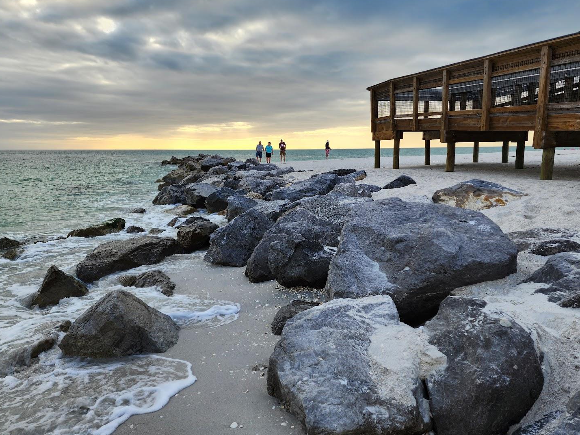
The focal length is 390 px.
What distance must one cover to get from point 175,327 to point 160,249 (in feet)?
9.87

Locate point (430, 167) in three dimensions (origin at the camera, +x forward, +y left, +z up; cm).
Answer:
(1540, -549, 197)

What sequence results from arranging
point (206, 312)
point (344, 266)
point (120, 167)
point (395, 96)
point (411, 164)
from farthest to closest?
1. point (120, 167)
2. point (411, 164)
3. point (395, 96)
4. point (206, 312)
5. point (344, 266)

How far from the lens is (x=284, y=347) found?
9.43 ft

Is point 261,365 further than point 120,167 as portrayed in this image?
No

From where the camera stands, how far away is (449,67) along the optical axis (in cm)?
1134

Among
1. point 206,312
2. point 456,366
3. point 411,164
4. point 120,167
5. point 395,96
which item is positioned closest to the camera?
point 456,366

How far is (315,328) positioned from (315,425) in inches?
27.1

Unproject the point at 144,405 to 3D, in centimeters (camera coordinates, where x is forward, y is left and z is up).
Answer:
(299, 110, -141)

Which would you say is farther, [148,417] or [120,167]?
[120,167]

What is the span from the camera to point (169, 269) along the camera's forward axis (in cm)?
636

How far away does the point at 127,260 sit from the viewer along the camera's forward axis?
6481mm

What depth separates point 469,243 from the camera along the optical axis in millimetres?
3659

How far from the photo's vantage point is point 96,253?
258 inches

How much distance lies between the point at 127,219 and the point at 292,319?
9682 mm

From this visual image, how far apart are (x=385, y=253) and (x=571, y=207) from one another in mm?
4111

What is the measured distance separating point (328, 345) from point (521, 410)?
1203 millimetres

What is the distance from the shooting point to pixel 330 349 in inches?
107

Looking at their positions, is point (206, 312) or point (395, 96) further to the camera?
point (395, 96)

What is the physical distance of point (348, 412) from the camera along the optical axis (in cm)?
241

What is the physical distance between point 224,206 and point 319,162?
67.0 ft

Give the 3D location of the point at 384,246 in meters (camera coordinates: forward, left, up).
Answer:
(3.85, -0.93, -0.28)

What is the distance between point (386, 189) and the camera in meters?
9.94
